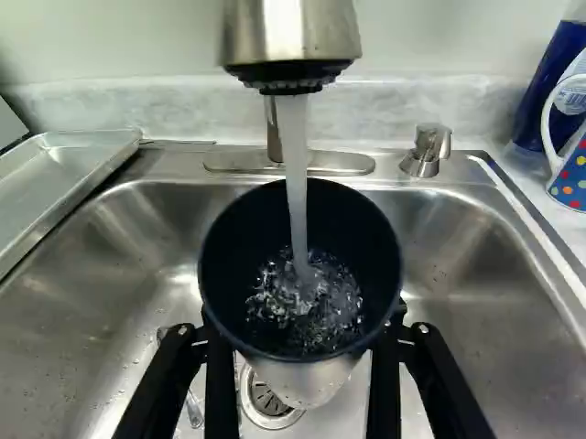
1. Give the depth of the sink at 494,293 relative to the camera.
26.1 centimeters
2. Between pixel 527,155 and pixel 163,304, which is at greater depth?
Pixel 163,304
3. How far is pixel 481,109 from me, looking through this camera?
32.8 centimeters
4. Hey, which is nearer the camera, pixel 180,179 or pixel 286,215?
Pixel 286,215
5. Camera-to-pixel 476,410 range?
8.2 centimeters
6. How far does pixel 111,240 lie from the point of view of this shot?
33.7 centimeters
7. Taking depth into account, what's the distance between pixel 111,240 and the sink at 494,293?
53.7 centimeters
